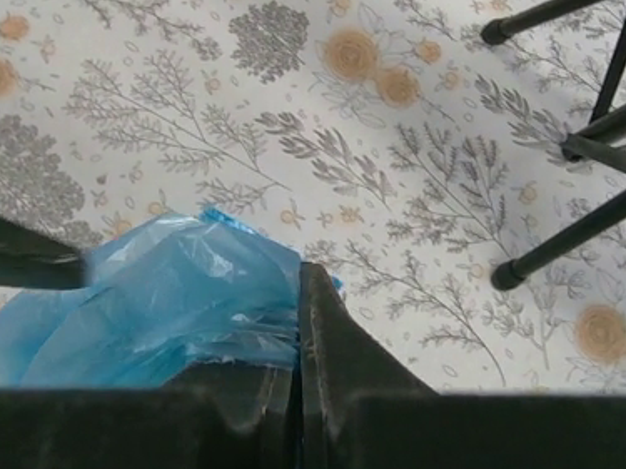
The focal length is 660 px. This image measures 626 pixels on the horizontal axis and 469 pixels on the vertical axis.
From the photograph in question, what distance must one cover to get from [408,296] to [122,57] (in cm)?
25.8

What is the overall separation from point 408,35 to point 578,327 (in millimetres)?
240

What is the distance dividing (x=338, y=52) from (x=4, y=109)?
235 mm

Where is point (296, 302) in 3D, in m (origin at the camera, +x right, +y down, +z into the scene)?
(-0.003, 0.012, 0.119)

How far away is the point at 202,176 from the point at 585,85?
11.45 inches

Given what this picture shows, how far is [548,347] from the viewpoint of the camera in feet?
1.481

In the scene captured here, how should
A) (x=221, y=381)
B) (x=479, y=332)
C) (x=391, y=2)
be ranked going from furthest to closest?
(x=391, y=2) > (x=479, y=332) > (x=221, y=381)

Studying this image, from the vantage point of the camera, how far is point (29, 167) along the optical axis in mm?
433

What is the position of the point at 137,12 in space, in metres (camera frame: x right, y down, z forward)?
(-0.125, -0.159, 0.458)

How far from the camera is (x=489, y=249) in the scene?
45.8cm

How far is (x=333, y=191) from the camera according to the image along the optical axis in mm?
452

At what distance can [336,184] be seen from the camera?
454mm

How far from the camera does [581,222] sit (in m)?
0.364

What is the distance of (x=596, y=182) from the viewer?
0.474m

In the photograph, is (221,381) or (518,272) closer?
(221,381)

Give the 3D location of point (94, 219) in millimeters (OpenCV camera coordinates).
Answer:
(-145, -10, 432)

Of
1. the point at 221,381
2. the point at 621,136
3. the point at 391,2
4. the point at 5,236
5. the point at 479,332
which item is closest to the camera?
the point at 221,381

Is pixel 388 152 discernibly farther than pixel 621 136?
Yes

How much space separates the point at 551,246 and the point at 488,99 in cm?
13.6

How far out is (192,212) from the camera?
0.440 meters

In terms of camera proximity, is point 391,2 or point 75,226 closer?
point 75,226

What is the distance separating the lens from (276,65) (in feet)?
1.517

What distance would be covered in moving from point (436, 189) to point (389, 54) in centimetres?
10.5
